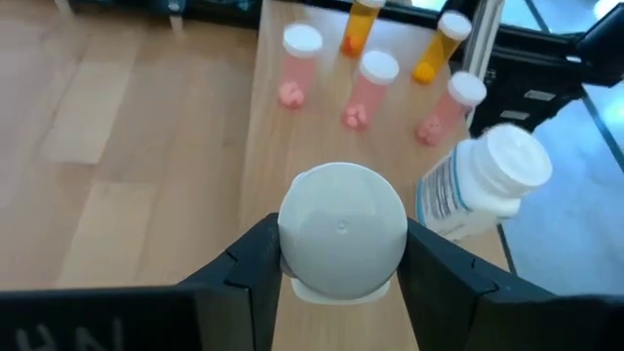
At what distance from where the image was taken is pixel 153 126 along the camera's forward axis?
0.282 m

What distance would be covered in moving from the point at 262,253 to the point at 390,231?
0.039 m

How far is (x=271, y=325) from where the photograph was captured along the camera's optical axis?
0.083 meters

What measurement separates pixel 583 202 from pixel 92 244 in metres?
1.764

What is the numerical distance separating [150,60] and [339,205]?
303mm

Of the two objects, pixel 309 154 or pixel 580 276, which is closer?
pixel 309 154

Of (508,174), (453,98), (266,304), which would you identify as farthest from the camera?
(453,98)

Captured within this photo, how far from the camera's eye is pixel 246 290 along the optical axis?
0.060 m

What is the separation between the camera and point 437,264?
76mm

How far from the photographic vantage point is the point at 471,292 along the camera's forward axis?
0.063 metres

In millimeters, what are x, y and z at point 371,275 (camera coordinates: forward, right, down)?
(93, 17, 29)

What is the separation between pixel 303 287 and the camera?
9.5 cm

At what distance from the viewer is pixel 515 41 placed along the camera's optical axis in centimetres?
43.3

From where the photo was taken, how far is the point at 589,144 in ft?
5.173

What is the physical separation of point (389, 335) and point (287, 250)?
0.471ft

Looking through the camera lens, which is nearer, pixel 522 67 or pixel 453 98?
pixel 453 98

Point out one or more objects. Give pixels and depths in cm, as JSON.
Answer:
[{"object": "chunkier white bottle", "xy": [483, 185], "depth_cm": 17.7}, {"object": "white medicine bottle", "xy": [341, 229], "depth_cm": 9.3}]

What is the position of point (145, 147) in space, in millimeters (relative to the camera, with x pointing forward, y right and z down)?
(273, -147, -27)
